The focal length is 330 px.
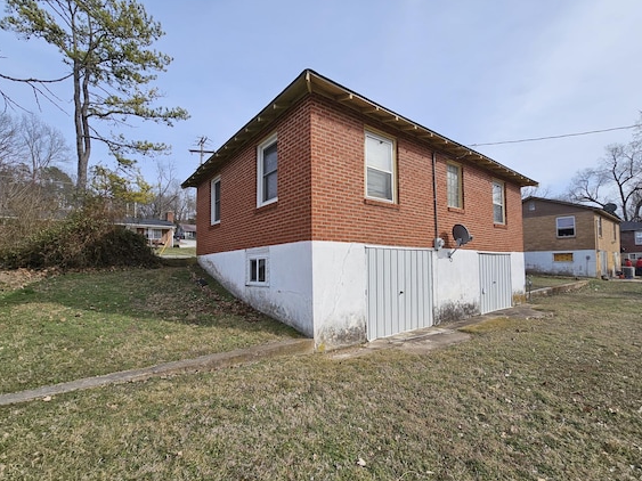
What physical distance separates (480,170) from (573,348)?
5869 millimetres

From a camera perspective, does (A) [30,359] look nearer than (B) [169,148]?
Yes

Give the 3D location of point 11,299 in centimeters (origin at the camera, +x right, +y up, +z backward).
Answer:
(-623, -120, -676)

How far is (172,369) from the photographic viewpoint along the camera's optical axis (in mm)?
4104

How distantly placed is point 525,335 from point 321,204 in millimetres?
4775

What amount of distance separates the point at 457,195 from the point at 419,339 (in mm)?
4552

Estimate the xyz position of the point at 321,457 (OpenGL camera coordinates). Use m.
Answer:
(0.00, -1.68, -2.47)

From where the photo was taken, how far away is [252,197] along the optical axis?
25.0 feet

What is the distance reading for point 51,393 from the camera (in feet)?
11.1

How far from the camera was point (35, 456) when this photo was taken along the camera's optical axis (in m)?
2.39

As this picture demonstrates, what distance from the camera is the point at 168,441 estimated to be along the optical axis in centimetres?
260

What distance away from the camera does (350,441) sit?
2681 mm

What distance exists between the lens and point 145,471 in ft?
7.42

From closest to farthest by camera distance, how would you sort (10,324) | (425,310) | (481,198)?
(10,324)
(425,310)
(481,198)

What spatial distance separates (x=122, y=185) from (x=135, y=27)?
6.84 m

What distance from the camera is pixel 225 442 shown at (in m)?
2.62

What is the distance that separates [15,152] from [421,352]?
28.9m

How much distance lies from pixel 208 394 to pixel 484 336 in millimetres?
5229

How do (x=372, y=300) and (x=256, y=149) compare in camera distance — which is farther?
(x=256, y=149)

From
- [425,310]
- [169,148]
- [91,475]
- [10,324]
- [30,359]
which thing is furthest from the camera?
[169,148]

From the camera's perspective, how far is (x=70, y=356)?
4381 millimetres

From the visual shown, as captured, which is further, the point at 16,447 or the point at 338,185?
the point at 338,185

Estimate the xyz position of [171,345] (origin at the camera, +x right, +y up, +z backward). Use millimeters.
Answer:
(-2232, -1587, -4909)
